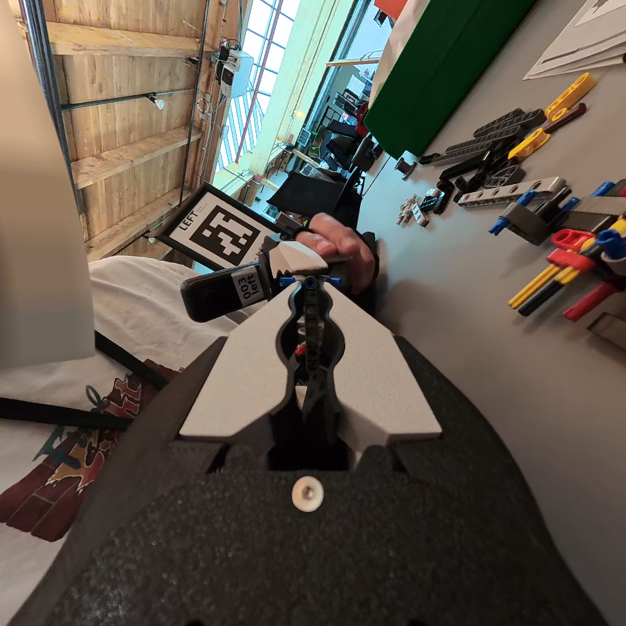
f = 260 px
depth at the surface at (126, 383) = 0.288 m
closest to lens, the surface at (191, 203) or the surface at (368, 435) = The surface at (368, 435)
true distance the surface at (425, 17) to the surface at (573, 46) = 0.194 m
